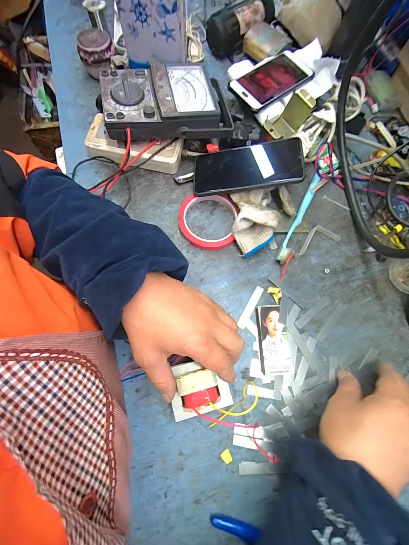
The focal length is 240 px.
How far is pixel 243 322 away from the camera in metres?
0.332

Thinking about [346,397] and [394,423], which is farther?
[346,397]

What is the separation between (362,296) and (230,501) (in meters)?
0.319

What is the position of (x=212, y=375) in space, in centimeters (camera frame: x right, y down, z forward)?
(0.9, 11.3, 25.9)

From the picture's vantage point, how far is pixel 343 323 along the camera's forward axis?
34.0cm

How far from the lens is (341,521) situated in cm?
18.8

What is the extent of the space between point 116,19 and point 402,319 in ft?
2.413

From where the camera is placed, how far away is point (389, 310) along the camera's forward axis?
34.8 cm

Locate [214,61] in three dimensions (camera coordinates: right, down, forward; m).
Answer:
(0.020, -0.440, 0.493)

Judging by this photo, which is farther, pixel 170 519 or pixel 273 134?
pixel 273 134

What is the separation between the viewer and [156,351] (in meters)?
0.230

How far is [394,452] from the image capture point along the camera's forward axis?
21.1 cm

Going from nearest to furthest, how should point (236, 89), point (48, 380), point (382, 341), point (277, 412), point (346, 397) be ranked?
point (48, 380)
point (346, 397)
point (277, 412)
point (382, 341)
point (236, 89)

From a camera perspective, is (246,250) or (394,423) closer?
(394,423)

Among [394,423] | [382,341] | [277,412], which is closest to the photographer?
[394,423]

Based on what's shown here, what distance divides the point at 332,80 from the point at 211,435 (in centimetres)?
57.4

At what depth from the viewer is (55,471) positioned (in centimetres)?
16.3

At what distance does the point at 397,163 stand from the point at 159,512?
615mm

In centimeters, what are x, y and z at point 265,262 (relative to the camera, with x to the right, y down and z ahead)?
(9.4, -1.6, 36.3)

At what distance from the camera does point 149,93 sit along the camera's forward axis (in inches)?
13.90

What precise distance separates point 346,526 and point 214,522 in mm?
146

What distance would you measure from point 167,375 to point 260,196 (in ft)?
0.922

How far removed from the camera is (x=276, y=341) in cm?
31.7
